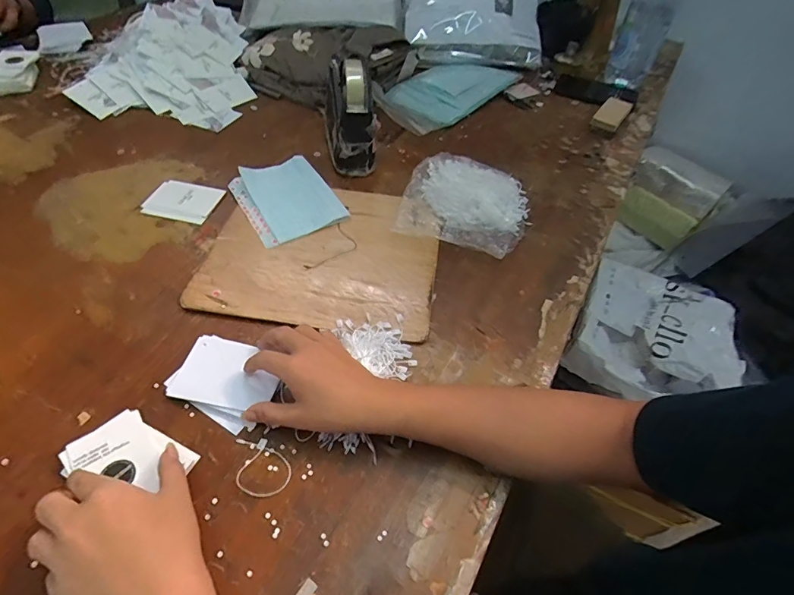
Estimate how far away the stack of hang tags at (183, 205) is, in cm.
61.5
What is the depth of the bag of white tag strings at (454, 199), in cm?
61.0
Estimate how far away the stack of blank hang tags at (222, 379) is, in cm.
43.6
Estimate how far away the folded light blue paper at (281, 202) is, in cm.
61.2
